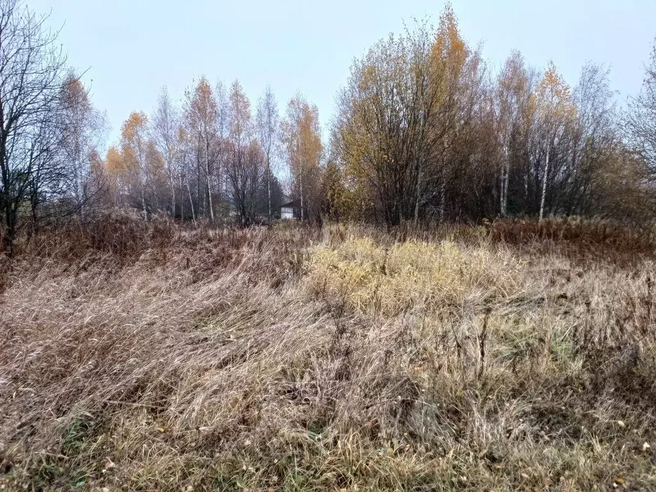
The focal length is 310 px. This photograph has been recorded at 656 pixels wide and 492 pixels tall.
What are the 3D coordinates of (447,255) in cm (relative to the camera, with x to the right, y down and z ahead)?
(188, 15, 491)

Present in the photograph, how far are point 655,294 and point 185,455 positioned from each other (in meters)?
4.73

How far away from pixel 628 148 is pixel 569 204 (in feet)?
26.7

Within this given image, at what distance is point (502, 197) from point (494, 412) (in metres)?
16.9

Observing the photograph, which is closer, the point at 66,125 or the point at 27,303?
the point at 27,303

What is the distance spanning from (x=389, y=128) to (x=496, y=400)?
313 inches

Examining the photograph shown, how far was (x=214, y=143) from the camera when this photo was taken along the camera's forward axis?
19.8 meters

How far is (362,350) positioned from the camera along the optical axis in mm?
2684

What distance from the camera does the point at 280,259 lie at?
524 centimetres

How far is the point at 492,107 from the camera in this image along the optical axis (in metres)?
17.1

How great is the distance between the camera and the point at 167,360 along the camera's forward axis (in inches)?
99.9

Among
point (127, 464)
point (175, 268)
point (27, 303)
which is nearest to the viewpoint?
point (127, 464)

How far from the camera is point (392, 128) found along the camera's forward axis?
8781 mm

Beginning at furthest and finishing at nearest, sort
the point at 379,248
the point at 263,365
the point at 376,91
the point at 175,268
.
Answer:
the point at 376,91, the point at 379,248, the point at 175,268, the point at 263,365

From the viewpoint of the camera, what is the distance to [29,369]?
7.55 ft

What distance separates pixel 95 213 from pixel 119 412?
7.68 meters

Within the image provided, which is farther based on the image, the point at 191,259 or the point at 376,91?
the point at 376,91

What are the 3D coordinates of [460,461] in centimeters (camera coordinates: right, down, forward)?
(77, 124, 180)

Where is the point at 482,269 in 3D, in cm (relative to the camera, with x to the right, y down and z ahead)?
(219, 33, 443)

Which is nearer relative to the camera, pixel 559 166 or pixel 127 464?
pixel 127 464

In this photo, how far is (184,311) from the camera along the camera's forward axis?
3375mm

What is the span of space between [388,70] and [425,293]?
7.02m

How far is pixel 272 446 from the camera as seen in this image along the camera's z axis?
6.24ft
